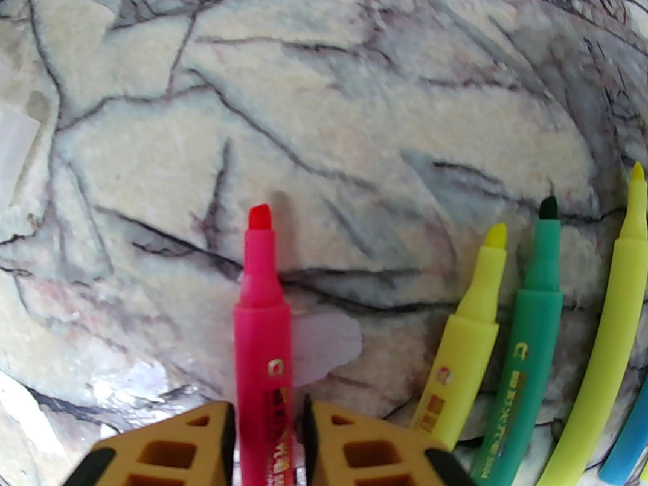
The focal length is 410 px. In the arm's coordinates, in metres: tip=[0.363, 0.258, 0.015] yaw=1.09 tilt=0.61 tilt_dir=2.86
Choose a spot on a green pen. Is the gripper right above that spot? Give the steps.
Green pen: at (540, 298)
Going straight down, the gripper lands at: (282, 384)
Offset right in the image ≈ 0.069 m
Offset up in the image ≈ 0.018 m
Image right, in the arm's axes = (cos(yaw), sin(yaw)) = (cos(1.09), sin(1.09)) = (0.462, 0.887)
Image up, in the arm's axes = (-sin(yaw), cos(yaw)) = (-0.887, 0.462)
Move = offset right × image right + offset up × image up = 0.069 × (0.462, 0.887) + 0.018 × (-0.887, 0.462) = (0.016, 0.070) m
Goal = tip + move = (0.363, 0.258) + (0.016, 0.070) = (0.379, 0.328) m
Distance to move = √(0.016² + 0.070²) = 0.072 m
Lined up (within 0.02 m)? 0.072 ≥ 0.02, so no
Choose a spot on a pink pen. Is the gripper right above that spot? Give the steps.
Pink pen: at (260, 316)
Going straight down, the gripper lands at: (282, 384)
Offset right in the image ≈ -0.005 m
Offset up in the image ≈ 0.018 m
Image right, in the arm's axes = (cos(yaw), sin(yaw)) = (cos(1.09), sin(1.09)) = (0.462, 0.887)
Image up, in the arm's axes = (-sin(yaw), cos(yaw)) = (-0.887, 0.462)
Move = offset right × image right + offset up × image up = -0.005 × (0.462, 0.887) + 0.018 × (-0.887, 0.462) = (-0.018, 0.004) m
Goal = tip + move = (0.363, 0.258) + (-0.018, 0.004) = (0.345, 0.262) m
Distance to move = √((-0.018)² + 0.004²) = 0.018 m
Lined up (within 0.02 m)? 0.018 < 0.02, so yes
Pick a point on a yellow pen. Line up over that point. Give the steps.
Yellow pen: at (467, 343)
Going straight down, the gripper lands at: (282, 384)
Offset right in the image ≈ 0.048 m
Offset up in the image ≈ 0.008 m
Image right, in the arm's axes = (cos(yaw), sin(yaw)) = (cos(1.09), sin(1.09)) = (0.462, 0.887)
Image up, in the arm's axes = (-sin(yaw), cos(yaw)) = (-0.887, 0.462)
Move = offset right × image right + offset up × image up = 0.048 × (0.462, 0.887) + 0.008 × (-0.887, 0.462) = (0.015, 0.046) m
Goal = tip + move = (0.363, 0.258) + (0.015, 0.046) = (0.378, 0.304) m
Distance to move = √(0.015² + 0.046²) = 0.048 m
Lined up already (within 0.02 m)? 0.048 ≥ 0.02, so no
